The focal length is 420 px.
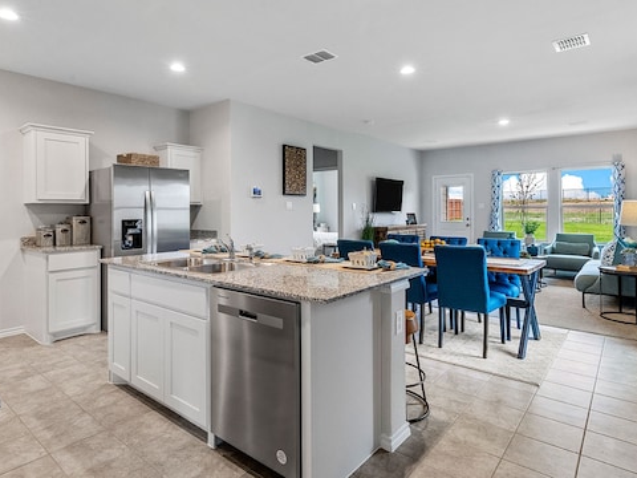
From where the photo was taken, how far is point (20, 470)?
200cm

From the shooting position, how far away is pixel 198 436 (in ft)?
7.81

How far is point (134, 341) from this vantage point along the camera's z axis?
107 inches

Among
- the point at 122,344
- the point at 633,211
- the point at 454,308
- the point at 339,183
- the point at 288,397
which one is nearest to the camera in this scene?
the point at 288,397

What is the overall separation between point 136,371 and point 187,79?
3.08 m

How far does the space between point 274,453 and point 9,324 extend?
3.69 metres

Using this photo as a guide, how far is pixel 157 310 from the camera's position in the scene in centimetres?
252

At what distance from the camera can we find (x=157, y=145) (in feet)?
17.2

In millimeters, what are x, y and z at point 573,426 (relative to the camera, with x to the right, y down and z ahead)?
(1484, 1100, 2612)

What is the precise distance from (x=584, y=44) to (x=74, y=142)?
488 cm

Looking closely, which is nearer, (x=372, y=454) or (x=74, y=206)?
(x=372, y=454)

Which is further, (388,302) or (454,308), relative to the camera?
(454,308)

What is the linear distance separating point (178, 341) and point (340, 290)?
3.54ft

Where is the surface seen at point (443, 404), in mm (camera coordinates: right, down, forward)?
(813, 1086, 2861)

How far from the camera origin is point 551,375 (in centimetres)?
340

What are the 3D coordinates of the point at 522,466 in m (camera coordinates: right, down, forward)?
(1.00, 1.13, 2.20)

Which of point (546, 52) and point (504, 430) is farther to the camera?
point (546, 52)

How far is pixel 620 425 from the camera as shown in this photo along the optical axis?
104 inches

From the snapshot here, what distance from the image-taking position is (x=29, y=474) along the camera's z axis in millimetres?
1975

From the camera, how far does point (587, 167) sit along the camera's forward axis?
840cm

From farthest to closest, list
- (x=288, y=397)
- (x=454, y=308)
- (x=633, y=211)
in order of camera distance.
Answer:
(x=633, y=211) → (x=454, y=308) → (x=288, y=397)

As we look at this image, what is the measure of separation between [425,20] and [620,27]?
1.57m

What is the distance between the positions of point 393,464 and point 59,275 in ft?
11.5
